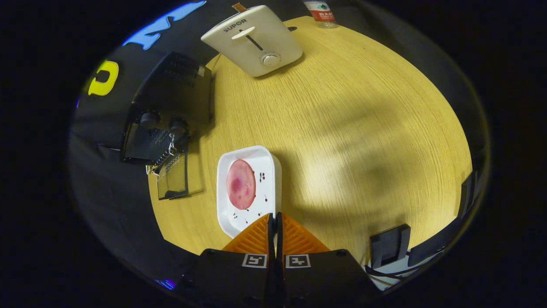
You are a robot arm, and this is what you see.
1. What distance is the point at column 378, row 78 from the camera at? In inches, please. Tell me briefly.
The estimated depth of the point at column 378, row 78 from the camera is 5.6 inches.
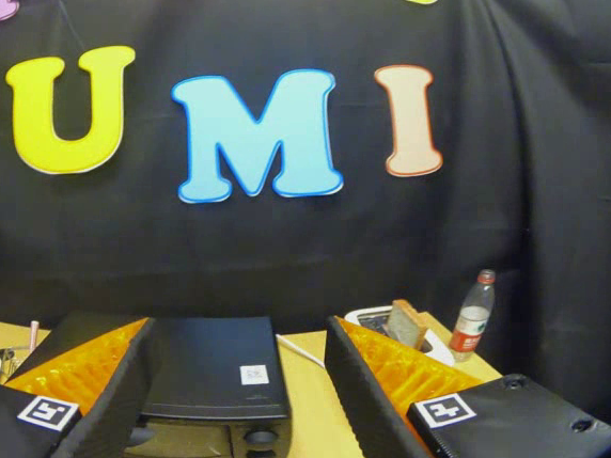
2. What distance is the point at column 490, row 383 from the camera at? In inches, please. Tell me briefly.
The estimated depth of the point at column 490, row 383 from the camera is 3.4 inches.
